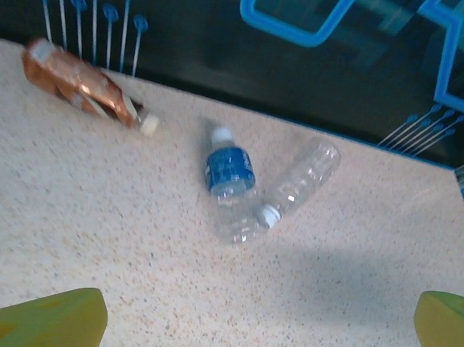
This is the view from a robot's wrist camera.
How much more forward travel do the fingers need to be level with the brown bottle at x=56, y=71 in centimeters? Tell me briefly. 31.3 centimeters more.
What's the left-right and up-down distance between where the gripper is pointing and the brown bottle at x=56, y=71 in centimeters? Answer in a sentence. Jog 23.9 centimeters to the left and 3.4 centimeters up.
